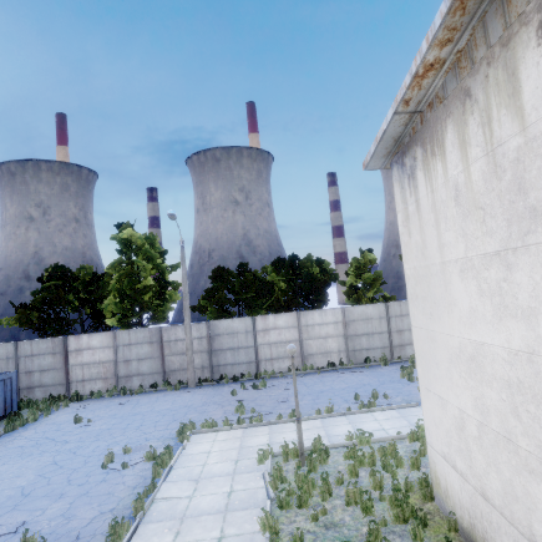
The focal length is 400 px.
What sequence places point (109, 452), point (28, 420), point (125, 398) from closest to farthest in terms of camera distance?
point (109, 452) < point (28, 420) < point (125, 398)

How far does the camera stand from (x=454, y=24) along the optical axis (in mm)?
5129

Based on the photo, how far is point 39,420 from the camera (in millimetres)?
21186

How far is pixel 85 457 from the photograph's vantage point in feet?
49.2

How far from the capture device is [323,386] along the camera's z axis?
69.0 ft

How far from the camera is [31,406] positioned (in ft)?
78.7

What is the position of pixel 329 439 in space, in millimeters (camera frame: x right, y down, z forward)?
(2030, 5641, 13731)

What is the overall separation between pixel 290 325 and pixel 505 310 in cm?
2085

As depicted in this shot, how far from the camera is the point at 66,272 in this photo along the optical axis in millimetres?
31174

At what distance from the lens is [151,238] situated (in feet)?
93.7

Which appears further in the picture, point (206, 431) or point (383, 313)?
point (383, 313)

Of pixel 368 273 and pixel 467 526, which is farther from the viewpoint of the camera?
pixel 368 273

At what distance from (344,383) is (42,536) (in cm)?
1481

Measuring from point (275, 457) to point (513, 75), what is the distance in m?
11.9

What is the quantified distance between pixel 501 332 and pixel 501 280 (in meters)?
0.76

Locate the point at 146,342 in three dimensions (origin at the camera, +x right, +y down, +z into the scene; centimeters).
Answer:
(-772, 437, 2599)

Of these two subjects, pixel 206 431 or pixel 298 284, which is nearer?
pixel 206 431

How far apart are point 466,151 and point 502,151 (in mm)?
957

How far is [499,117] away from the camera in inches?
196

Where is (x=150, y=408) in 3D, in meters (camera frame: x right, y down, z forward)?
(-5.98, 6.81, 20.99)

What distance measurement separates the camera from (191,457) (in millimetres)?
13686

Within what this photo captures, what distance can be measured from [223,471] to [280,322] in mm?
14097

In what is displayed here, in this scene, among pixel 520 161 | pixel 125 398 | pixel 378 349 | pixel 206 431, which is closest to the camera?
pixel 520 161
